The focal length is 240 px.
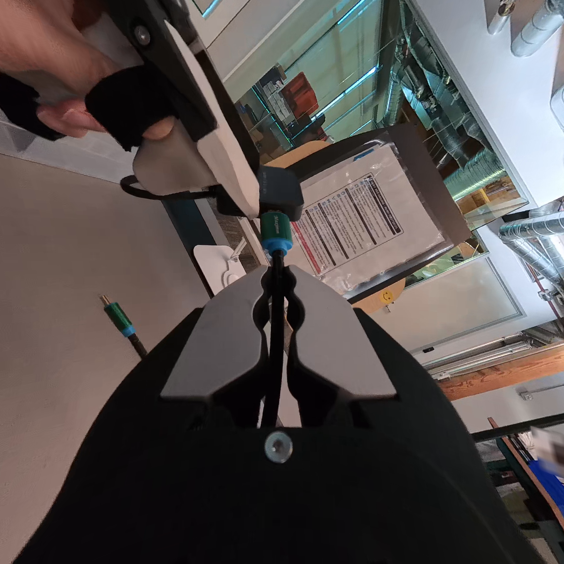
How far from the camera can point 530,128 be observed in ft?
6.578

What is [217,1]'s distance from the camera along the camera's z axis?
92.59 inches

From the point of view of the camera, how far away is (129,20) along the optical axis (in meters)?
0.086

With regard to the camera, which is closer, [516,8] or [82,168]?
[82,168]

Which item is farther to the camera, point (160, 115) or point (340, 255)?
point (340, 255)

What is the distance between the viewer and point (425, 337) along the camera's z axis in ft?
12.294

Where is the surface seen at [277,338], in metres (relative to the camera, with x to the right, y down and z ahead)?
(-0.002, 0.026, 0.108)

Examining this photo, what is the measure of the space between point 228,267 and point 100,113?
1.540ft

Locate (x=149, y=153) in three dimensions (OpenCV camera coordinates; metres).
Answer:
(-0.071, -0.068, 0.126)

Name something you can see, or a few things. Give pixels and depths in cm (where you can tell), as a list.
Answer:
- black cable [276,342]
- pale grey table [61,274]: 27.1 cm

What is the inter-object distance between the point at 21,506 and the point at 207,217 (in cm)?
55.3

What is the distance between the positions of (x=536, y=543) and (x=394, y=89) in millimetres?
6420

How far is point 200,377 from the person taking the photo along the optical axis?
2.71 inches

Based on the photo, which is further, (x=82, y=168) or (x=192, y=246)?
(x=192, y=246)

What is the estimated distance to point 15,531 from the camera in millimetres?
171

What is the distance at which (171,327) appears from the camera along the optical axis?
365mm

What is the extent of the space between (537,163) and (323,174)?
274.8 cm

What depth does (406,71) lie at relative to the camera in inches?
135.39
